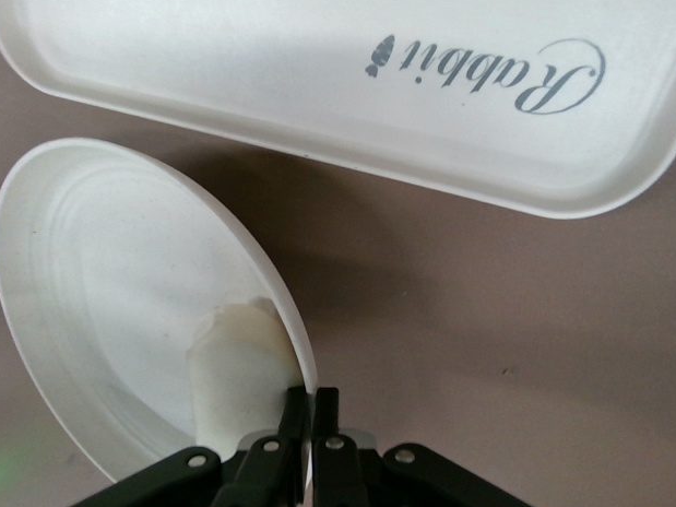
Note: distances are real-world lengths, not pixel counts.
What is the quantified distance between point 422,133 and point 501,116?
0.105 ft

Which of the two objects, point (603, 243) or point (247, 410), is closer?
point (247, 410)

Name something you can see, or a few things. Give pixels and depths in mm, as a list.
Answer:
- pale bun [235,369]: 142 mm

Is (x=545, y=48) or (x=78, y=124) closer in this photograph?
(x=545, y=48)

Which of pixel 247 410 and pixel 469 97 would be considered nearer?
pixel 247 410

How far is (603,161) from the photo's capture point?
6.38 inches

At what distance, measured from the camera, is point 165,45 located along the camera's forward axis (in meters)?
0.198

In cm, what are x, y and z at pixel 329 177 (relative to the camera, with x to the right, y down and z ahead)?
(-0.4, -3.6, 20.0)

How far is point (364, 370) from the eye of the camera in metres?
0.235

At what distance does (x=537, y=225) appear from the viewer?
0.592 ft

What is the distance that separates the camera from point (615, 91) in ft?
0.502

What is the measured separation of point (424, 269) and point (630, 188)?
0.089 m

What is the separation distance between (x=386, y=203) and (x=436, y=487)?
12.7cm

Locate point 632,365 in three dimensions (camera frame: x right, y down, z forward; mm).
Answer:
(135, 51, 190)

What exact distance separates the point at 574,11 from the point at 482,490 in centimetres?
15.8

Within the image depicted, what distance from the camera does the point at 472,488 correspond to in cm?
9.5

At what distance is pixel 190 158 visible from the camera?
21.9 cm

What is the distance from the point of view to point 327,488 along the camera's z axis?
0.091 m
